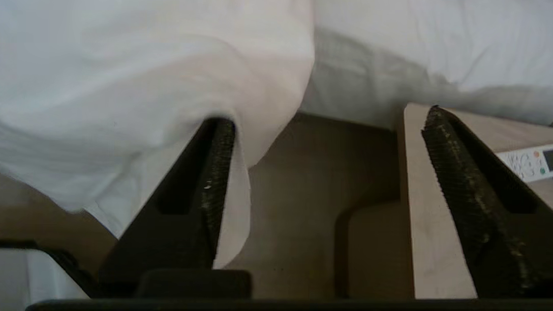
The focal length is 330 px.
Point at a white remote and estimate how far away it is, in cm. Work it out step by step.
Position in the image: (539, 162)
Edge pixels: (533, 146), (539, 179)
Size in pixels = √((539 - 533)² + (179 - 146)²) = 34 px
Physical size ≈ 5.1 cm
Distance from the camera = focal length × physical size / size in pixels = 330 × 5.1 / 34 = 49.5 cm
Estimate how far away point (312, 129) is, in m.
0.938
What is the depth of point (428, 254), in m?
0.420
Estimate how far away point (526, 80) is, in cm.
51.6
